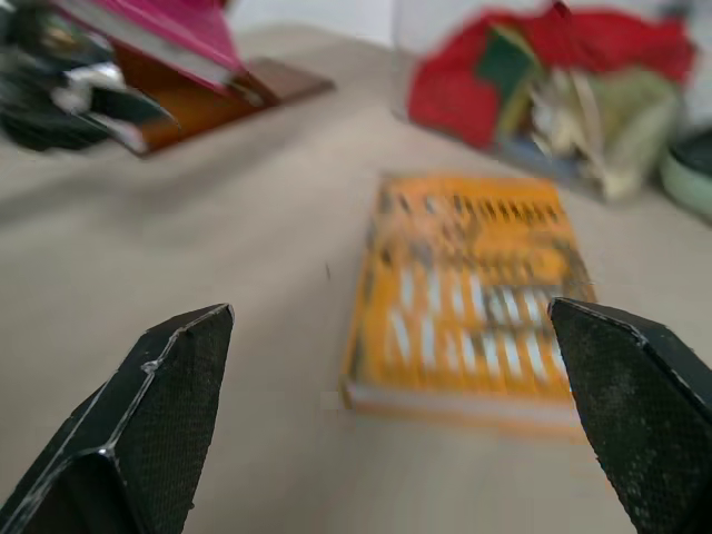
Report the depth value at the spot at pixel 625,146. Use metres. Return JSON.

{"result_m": 0.38}

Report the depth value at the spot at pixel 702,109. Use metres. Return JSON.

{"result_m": 0.39}

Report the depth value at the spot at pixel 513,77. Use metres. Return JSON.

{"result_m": 0.42}

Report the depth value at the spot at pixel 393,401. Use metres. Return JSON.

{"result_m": 0.25}

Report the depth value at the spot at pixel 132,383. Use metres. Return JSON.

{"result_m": 0.06}

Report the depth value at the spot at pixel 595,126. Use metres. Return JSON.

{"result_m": 0.39}

